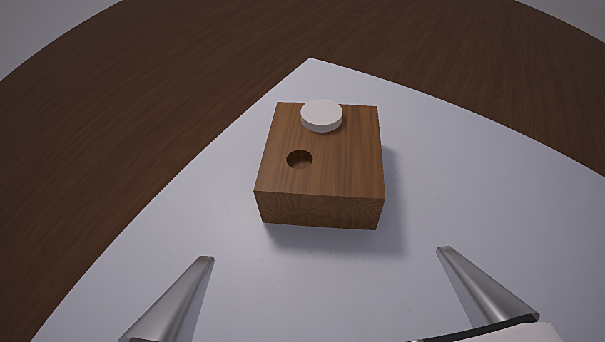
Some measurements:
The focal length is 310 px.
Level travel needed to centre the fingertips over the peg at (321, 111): 21.4 centimeters
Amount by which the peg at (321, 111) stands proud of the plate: 1.1 centimeters
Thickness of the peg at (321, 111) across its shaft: 4.6 centimeters
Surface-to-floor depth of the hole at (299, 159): 1.3 centimeters
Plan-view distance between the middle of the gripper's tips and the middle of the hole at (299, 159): 15.4 centimeters
